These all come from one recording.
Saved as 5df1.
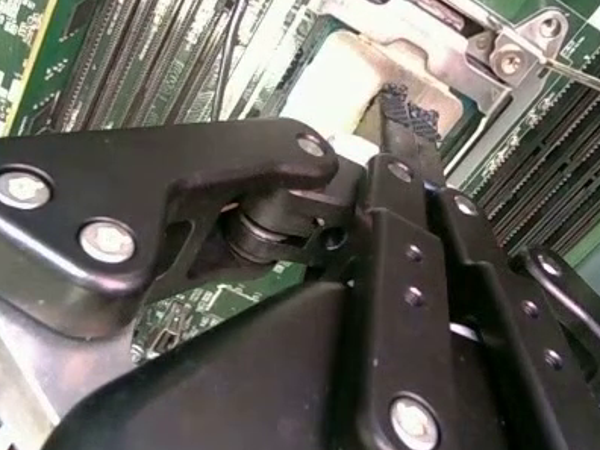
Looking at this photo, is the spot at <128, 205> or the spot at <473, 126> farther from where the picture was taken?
the spot at <473, 126>
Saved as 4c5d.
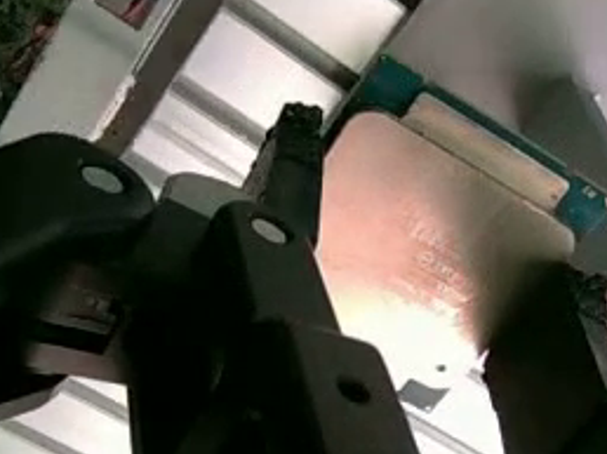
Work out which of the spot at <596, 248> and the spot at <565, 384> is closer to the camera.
the spot at <565, 384>
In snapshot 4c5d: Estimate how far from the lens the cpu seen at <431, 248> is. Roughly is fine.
146 millimeters
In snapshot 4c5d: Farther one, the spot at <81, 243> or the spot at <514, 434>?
the spot at <514, 434>
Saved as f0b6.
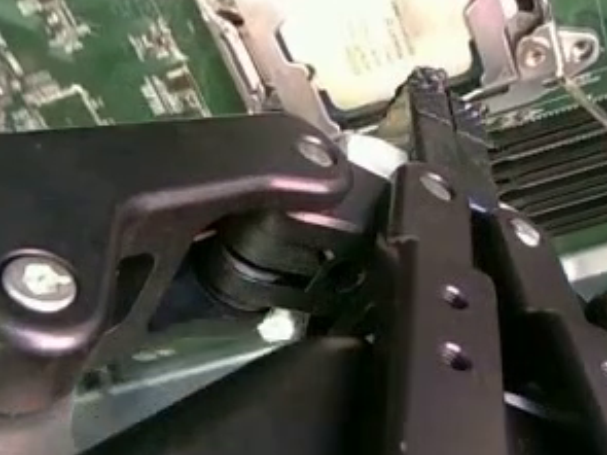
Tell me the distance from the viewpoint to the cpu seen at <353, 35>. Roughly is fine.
202 millimeters
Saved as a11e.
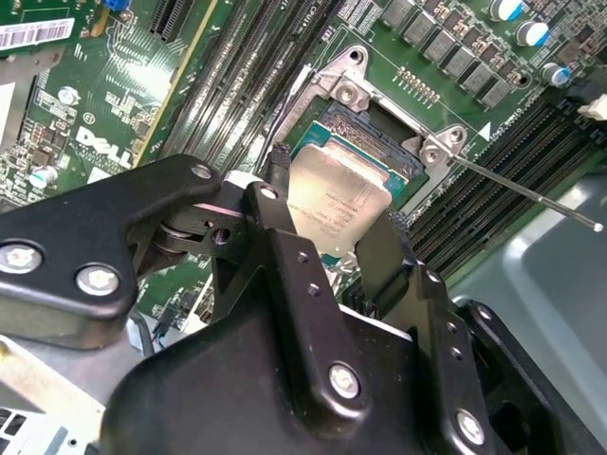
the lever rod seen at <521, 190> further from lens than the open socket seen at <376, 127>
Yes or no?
no
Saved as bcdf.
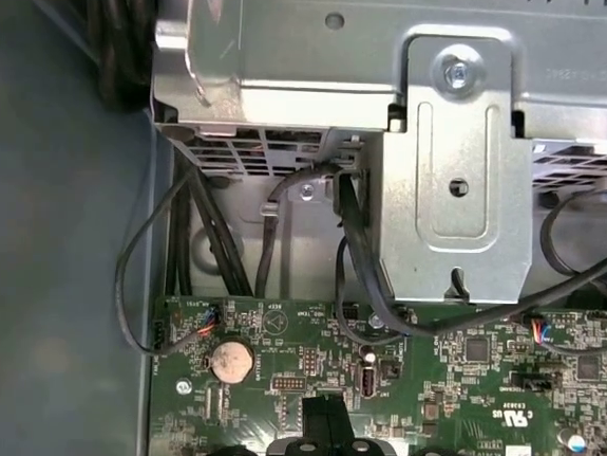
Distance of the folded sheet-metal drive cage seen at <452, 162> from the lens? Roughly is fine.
132 millimeters
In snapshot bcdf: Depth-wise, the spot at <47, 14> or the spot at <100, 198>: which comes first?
the spot at <47, 14>
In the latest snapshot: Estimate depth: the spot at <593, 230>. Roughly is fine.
230 millimeters
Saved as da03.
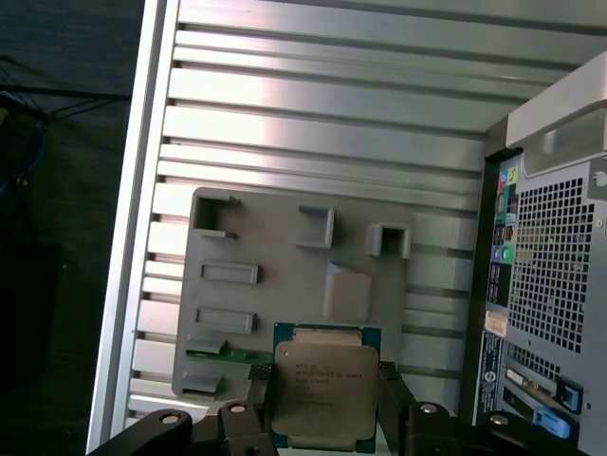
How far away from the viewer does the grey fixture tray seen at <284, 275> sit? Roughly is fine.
369 millimeters
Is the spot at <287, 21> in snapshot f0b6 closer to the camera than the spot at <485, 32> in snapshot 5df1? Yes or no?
no
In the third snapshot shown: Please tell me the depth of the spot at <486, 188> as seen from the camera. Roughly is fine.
131 millimeters
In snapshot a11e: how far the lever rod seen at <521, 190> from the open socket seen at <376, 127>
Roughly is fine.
63 millimeters
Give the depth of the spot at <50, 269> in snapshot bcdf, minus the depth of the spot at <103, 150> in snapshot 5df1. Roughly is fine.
36 millimeters
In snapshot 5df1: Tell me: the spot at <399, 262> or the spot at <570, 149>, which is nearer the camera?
the spot at <399, 262>
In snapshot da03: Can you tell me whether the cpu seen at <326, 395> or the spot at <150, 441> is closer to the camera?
the spot at <150, 441>
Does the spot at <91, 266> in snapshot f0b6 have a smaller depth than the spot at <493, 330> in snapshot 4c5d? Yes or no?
yes
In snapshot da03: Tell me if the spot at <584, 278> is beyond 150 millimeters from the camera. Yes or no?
yes
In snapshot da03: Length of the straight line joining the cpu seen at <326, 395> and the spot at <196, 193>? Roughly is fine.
233 millimeters
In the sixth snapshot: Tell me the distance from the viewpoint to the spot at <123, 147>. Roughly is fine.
1236 millimeters
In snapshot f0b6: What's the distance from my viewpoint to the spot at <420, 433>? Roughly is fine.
70 millimeters
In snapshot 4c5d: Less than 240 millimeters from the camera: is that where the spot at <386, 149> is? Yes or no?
yes
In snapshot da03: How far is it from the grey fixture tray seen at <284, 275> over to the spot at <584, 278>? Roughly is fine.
238 millimeters
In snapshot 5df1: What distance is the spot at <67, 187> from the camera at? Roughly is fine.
76 millimeters
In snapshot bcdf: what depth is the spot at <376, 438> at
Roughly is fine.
205 millimeters
